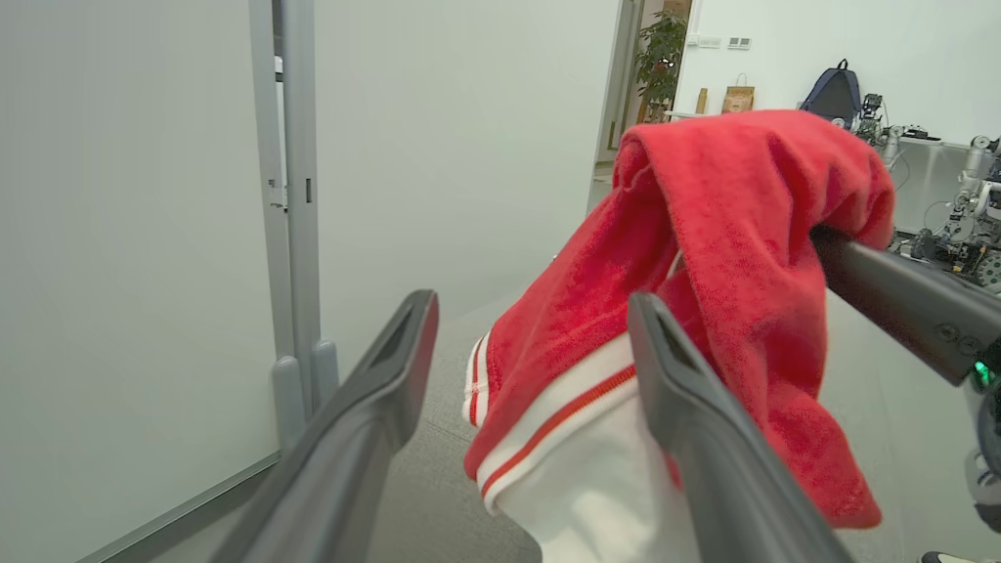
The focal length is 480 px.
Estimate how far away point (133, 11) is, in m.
0.448
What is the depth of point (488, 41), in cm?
88.9
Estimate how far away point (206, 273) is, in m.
0.607
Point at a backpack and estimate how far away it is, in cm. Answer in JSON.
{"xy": [834, 94], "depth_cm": 312.8}
